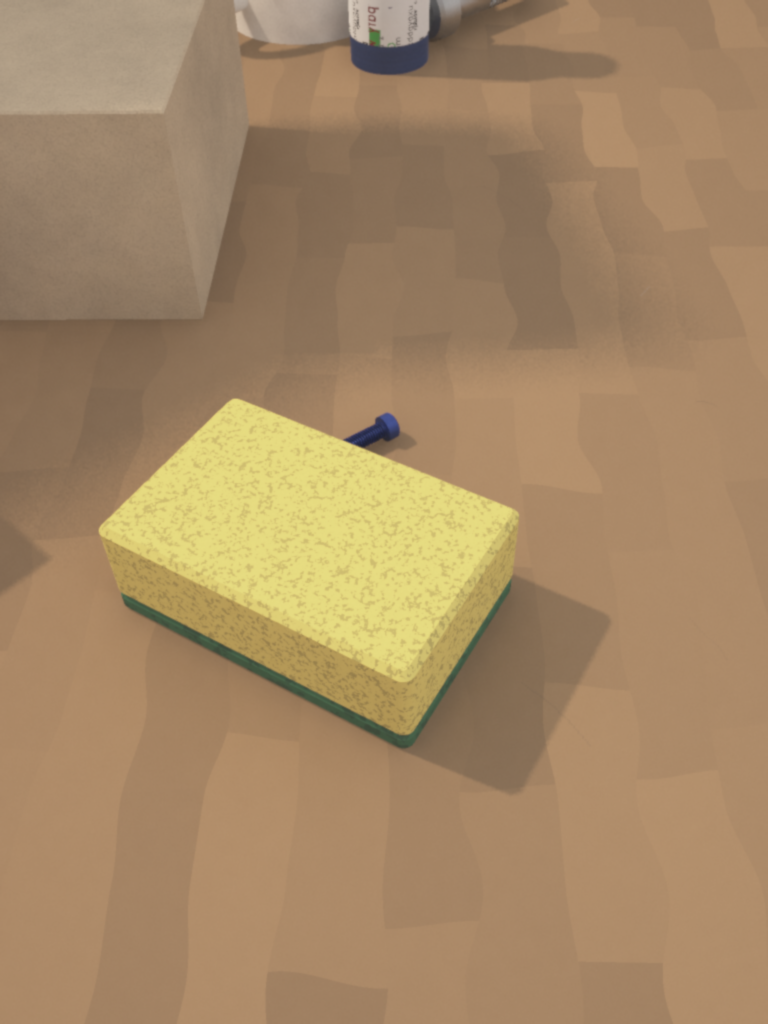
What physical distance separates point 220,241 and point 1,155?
105mm

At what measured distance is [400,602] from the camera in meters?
0.253

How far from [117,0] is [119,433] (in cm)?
18.0

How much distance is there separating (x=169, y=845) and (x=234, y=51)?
1.188ft

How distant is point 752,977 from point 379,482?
0.500 feet

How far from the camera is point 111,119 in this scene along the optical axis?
331 millimetres

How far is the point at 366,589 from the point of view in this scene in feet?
0.840

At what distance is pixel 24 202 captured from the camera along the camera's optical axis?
1.164 ft

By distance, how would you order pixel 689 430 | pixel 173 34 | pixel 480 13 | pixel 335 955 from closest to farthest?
pixel 335 955 < pixel 689 430 < pixel 173 34 < pixel 480 13

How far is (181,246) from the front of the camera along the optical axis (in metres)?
0.367

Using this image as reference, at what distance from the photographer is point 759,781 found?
0.840 ft

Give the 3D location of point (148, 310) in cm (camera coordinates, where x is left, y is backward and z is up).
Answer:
(9.2, -38.8, 7.9)

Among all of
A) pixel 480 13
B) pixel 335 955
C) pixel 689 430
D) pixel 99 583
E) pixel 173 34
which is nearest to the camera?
pixel 335 955

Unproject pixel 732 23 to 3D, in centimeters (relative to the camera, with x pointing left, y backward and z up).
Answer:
(-20.0, -57.2, 28.1)

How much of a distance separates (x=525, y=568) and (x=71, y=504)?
0.149m

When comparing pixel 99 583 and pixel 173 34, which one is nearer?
pixel 99 583

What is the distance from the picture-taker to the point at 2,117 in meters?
0.332

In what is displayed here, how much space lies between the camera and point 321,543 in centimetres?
26.7

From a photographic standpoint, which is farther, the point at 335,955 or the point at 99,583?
the point at 99,583

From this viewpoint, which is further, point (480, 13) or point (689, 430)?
point (480, 13)

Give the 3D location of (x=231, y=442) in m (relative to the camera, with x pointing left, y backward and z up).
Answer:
(0.045, -0.294, 0.021)

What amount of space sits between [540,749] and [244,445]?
0.120m

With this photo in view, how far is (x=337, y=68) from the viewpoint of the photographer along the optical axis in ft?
1.778
